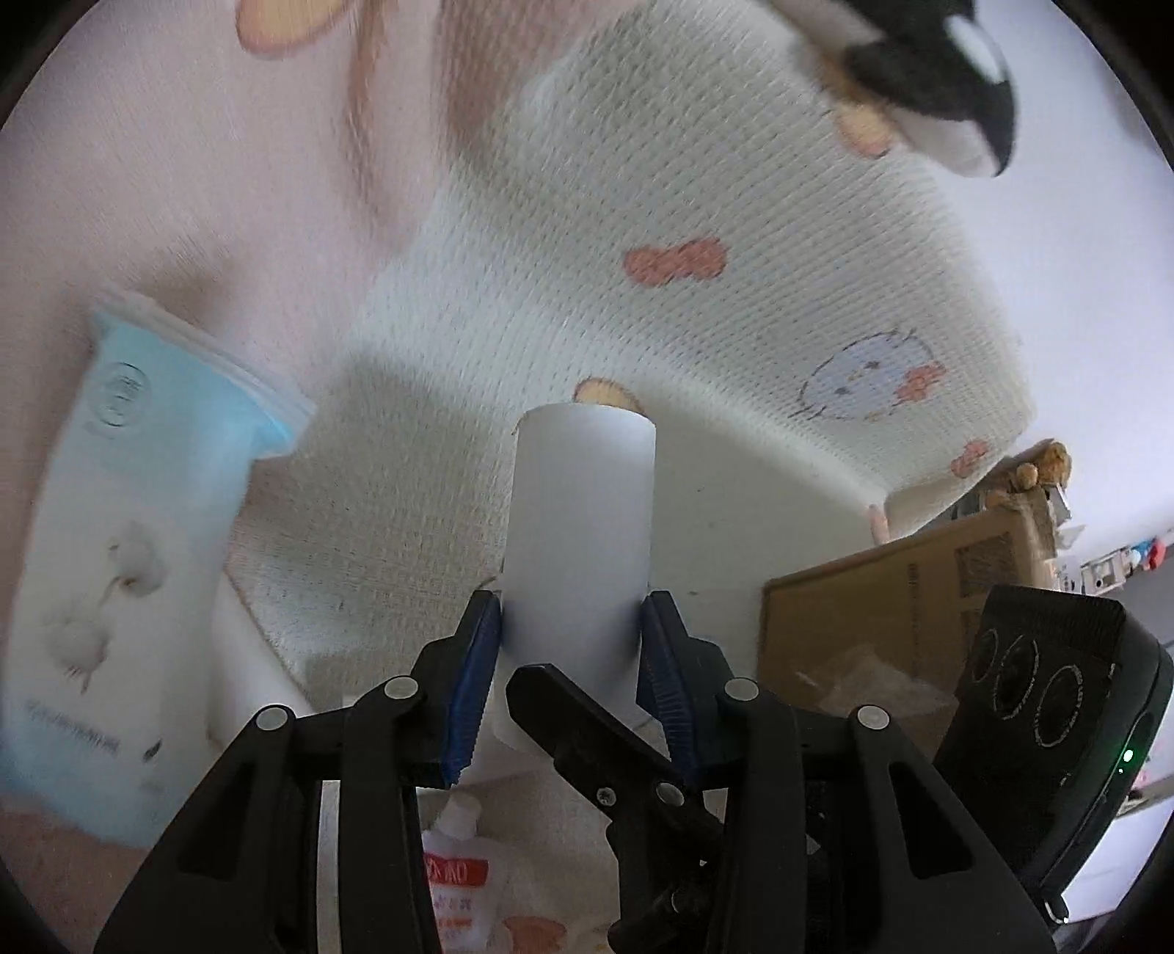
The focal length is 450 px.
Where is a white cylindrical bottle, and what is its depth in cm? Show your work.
Position in the image: (580, 514)
Edge pixels: (504, 558), (650, 566)
Apparent span = √((650 - 504)² + (566 - 558)²) = 146 px
Actual span ≈ 4.1 cm
Depth = focal length × actual span / apparent span = 450 × 4.1 / 146 = 12.6 cm
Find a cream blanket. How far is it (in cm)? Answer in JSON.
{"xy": [698, 331], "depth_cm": 28.6}
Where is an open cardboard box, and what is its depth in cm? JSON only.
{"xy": [881, 610], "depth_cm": 20.2}
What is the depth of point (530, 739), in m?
0.105
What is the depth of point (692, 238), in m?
0.217
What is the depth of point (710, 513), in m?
0.297
